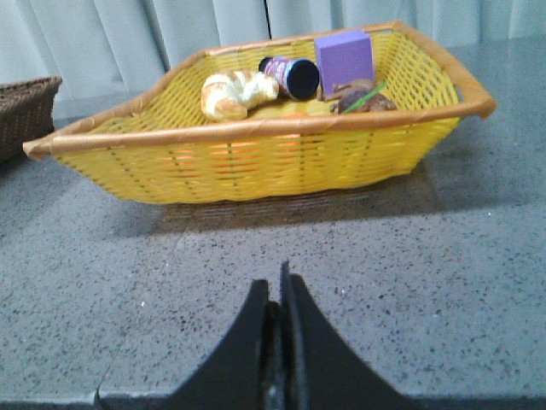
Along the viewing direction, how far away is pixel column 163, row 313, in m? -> 0.236
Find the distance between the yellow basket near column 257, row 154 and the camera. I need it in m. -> 0.261
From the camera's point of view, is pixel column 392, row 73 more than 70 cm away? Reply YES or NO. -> NO
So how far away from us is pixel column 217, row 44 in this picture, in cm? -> 74.1
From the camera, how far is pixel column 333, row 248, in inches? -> 10.3
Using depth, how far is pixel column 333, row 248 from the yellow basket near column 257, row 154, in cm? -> 7.6
